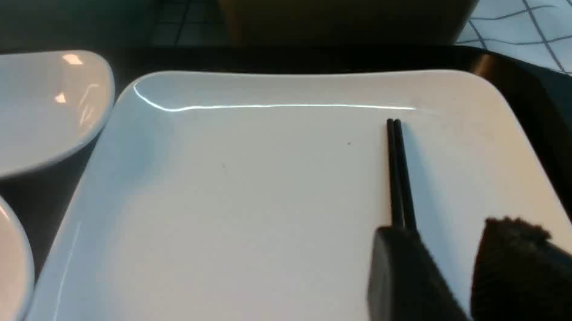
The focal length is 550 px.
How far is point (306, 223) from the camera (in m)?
0.302
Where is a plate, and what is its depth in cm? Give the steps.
Pixel: (228, 210)
Edge pixels: (71, 202), (557, 200)
Size in the image = sqrt((557 - 71)^2 + (202 - 200)^2) = 486 px
Real size: about 25.4 cm
Depth = focal length * real size / size in the image = 550 * 25.4 / 486 = 28.7 cm
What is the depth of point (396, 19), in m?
0.404
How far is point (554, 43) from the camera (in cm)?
43.5
